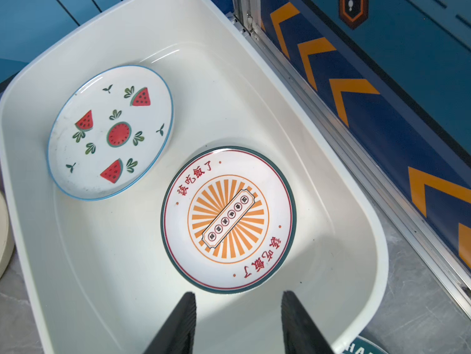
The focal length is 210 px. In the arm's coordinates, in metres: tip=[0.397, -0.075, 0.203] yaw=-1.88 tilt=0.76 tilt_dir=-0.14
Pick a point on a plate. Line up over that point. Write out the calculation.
Plate: at (112, 124)
Spot straight below the gripper: (257, 266)
Offset right in the image ≈ -0.214 m
Offset up in the image ≈ 0.190 m
Image right, in the arm's axes = (cos(yaw), sin(yaw)) = (cos(-1.88), sin(-1.88)) = (-0.304, -0.953)
Image up, in the arm's axes = (-sin(yaw), cos(yaw)) = (0.953, -0.304)
Move = offset right × image right + offset up × image up = -0.214 × (-0.304, -0.953) + 0.190 × (0.953, -0.304) = (0.246, 0.146) m
Goal = tip + move = (0.397, -0.075) + (0.246, 0.146) = (0.643, 0.071) m
Length of the move = √(0.246² + 0.146²) = 0.286 m
Lined up before moving (within 0.02 m)? 0.286 ≥ 0.02, so no
